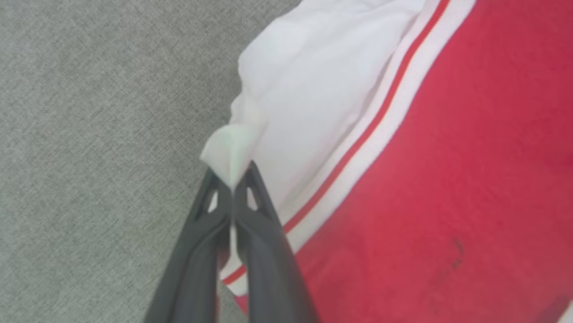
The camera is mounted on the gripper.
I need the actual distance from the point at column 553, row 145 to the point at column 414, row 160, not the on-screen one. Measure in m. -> 0.072 meters
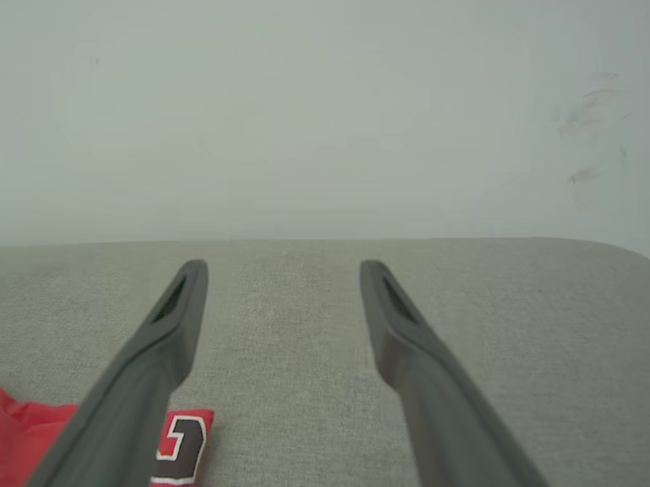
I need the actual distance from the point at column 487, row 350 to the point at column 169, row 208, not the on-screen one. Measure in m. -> 0.576 meters
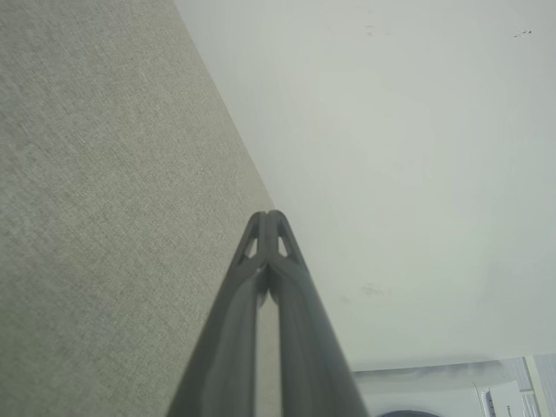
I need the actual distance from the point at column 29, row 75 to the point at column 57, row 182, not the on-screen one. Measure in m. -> 0.061 meters
